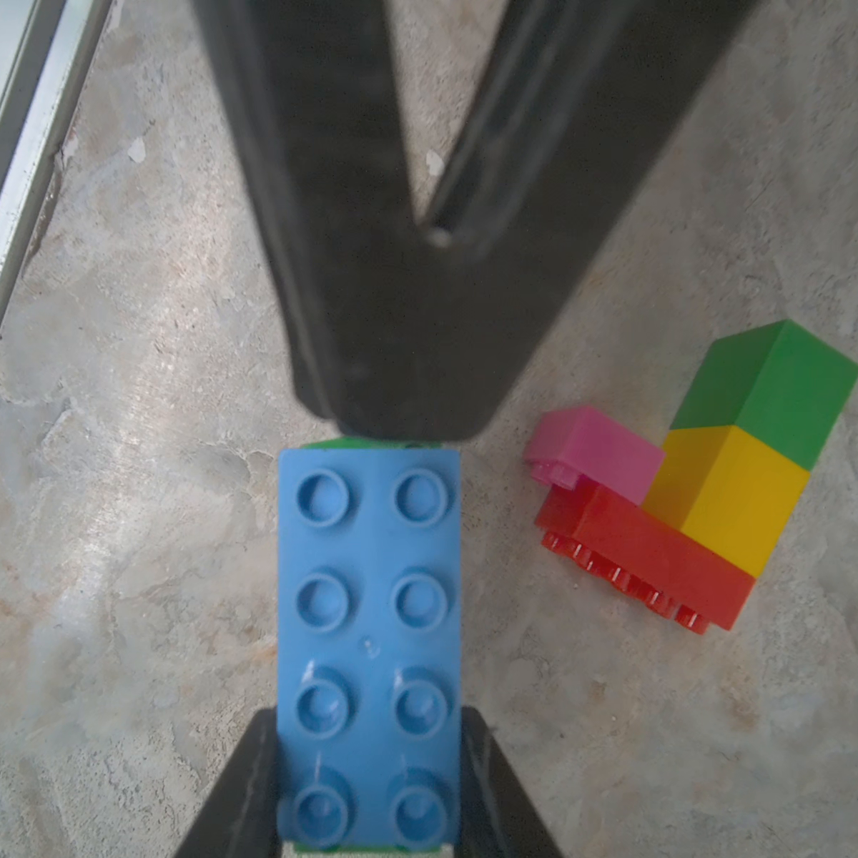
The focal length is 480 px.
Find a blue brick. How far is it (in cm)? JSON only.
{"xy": [367, 632], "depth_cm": 8.4}
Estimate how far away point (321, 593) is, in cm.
8.6
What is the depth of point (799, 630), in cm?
20.5
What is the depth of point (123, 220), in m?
0.183
